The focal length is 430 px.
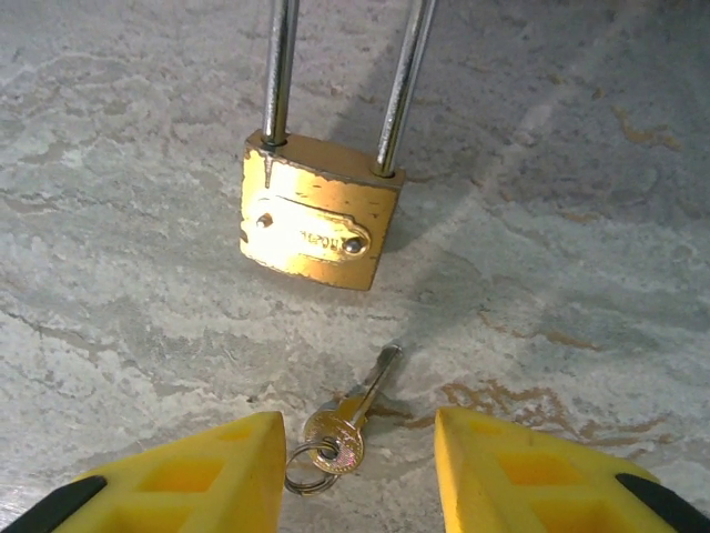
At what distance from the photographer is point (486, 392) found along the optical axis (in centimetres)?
10.1

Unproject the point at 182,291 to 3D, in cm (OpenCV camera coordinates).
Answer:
(-4.2, 0.6, 10.5)

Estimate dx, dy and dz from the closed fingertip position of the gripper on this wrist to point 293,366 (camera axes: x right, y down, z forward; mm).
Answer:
(-16, -11, 11)

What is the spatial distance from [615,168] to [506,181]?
2.3cm

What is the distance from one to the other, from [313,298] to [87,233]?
58 mm

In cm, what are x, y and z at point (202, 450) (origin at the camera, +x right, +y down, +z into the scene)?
(-2.6, 3.1, 7.3)

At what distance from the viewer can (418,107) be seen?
9.5 centimetres

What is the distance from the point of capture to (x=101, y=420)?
0.111 m

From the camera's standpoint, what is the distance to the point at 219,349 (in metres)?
0.106

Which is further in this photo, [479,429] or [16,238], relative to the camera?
[16,238]

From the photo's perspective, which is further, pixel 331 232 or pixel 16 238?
pixel 16 238

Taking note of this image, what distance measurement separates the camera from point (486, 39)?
0.301 feet

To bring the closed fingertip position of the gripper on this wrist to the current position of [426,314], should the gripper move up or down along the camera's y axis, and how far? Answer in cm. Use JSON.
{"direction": "up", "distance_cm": 2.4}

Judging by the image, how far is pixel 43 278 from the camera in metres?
0.108

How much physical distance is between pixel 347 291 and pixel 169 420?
0.057 meters

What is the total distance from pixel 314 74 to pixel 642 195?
0.076 metres

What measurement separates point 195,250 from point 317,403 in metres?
0.047

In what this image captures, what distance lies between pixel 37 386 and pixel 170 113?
0.258 ft

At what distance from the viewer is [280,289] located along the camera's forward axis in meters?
0.102

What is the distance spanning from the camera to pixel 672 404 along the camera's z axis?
0.097 metres

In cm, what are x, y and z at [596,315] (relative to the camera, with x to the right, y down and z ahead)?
(5.4, 1.1, 9.6)

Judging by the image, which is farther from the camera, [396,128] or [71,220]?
[71,220]

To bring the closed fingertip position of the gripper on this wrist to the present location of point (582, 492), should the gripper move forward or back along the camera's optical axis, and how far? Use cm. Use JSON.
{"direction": "back", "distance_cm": 3.4}

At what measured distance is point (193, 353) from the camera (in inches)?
4.19

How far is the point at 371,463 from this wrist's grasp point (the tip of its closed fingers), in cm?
1.8
